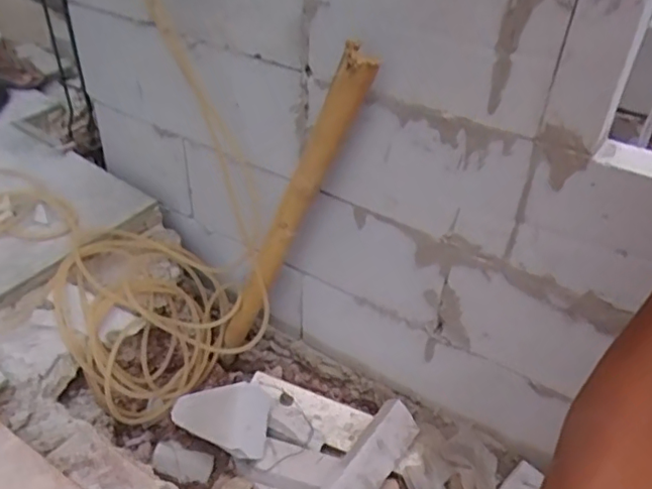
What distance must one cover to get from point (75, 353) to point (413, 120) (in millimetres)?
656

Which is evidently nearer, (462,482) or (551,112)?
(551,112)

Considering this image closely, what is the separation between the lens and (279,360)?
1.26m

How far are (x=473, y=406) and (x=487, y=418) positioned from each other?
34mm

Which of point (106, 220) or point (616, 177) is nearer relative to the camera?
point (616, 177)

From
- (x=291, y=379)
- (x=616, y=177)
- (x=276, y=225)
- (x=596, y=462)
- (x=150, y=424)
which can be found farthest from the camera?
(x=291, y=379)

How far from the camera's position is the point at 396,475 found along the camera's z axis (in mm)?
1063

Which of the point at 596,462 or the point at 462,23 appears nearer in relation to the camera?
the point at 596,462

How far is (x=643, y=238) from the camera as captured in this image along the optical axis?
0.75 metres

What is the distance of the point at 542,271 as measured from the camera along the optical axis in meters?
0.84

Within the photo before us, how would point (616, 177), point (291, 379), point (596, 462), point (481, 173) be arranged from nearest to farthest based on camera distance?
point (596, 462), point (616, 177), point (481, 173), point (291, 379)

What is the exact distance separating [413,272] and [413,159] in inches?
7.85

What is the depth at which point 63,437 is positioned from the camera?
83.6 cm

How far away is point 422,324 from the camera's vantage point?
1.03m

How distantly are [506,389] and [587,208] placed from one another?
1.274 ft

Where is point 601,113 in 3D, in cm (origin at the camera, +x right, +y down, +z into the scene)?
(32.4, -15.4, 70.8)

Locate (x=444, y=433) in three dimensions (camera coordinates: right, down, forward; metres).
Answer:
(0.223, 0.354, 1.097)

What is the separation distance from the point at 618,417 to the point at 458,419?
28.60 inches

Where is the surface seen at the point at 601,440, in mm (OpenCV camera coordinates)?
(191, 136, 408)

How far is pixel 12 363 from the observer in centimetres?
88.8

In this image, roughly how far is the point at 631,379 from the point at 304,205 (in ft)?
2.01

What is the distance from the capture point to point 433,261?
951 millimetres

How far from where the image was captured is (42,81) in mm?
1277
